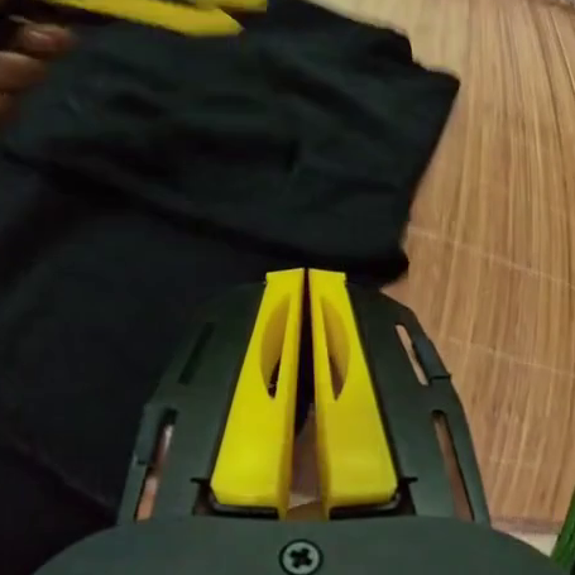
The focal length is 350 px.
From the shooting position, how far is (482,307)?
237mm

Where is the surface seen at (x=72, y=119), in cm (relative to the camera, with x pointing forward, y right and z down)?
(30.0, -22.2, -17.0)

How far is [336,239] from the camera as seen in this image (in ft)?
0.757

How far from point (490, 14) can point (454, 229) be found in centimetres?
41.7

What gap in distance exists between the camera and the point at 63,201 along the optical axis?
0.910 ft

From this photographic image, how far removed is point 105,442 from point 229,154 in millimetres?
229

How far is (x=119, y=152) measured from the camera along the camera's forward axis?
0.277 metres

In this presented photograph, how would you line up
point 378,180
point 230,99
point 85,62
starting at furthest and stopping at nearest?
point 85,62, point 230,99, point 378,180

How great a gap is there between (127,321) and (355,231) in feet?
0.565

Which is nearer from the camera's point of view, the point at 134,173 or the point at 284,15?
the point at 134,173

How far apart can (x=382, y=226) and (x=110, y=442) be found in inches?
9.28

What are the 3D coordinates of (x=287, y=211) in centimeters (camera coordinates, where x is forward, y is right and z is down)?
(24.7, 0.0, -5.4)

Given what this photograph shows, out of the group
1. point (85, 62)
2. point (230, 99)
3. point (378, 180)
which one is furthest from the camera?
point (85, 62)

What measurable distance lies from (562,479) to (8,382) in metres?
0.440

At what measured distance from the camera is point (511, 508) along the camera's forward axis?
18.7 cm

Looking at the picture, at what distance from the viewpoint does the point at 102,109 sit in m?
0.299

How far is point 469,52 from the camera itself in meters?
0.340

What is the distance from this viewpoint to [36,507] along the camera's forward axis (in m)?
0.196

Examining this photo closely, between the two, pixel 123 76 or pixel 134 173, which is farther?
pixel 123 76

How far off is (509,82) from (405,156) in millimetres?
231

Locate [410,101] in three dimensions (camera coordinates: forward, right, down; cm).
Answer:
(28.2, 10.9, -16.9)

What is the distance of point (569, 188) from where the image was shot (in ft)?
0.894

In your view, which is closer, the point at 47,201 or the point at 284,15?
the point at 47,201
